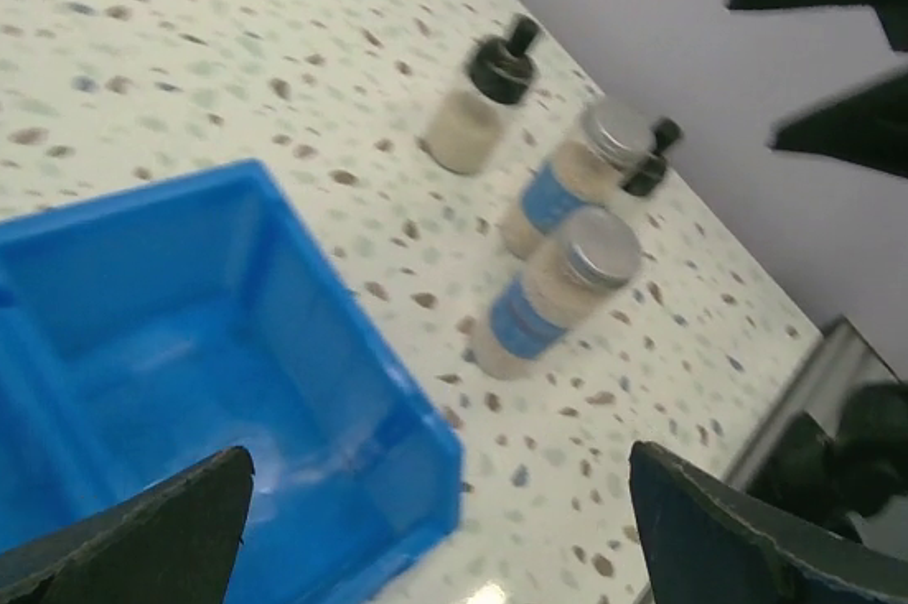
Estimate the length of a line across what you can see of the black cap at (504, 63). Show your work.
Actual size ≈ 6.6 cm
Edges: (486, 95), (531, 20)
Size in the image = √((531 − 486)² + (95 − 20)²) = 87 px
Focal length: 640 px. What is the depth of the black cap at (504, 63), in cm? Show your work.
Depth = focal length × actual size / size in the image = 640 × 6.6 / 87 = 48.6 cm
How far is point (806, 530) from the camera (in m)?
0.091
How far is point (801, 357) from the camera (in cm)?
70.8
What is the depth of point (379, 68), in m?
0.623
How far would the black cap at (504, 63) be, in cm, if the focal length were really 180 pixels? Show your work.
Depth = focal length × actual size / size in the image = 180 × 6.6 / 87 = 13.7 cm
